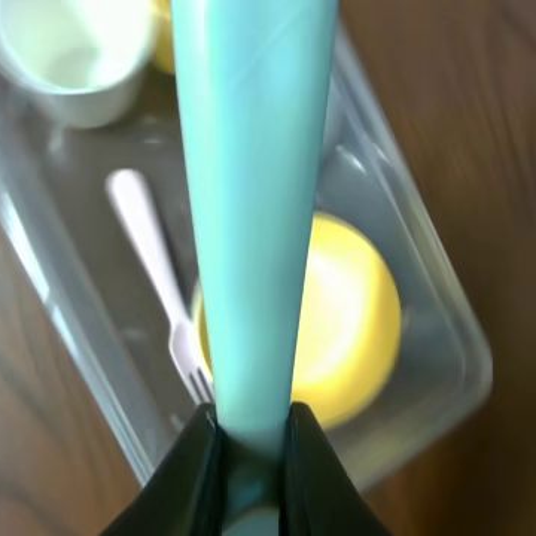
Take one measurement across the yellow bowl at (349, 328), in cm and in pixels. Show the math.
Physical span ≈ 10.7 cm
Edge pixels: (337, 423), (361, 236)
Span in pixels = √((361 - 337)² + (423 - 236)²) = 189 px
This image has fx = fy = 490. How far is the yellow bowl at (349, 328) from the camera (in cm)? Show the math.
Depth = focal length × physical span / span in pixels = 490 × 10.7 / 189 = 27.7 cm
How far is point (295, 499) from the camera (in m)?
0.062
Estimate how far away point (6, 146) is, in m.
0.305
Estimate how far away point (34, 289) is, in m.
0.303
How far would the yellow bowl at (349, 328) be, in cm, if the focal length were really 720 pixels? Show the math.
Depth = focal length × physical span / span in pixels = 720 × 10.7 / 189 = 40.8 cm
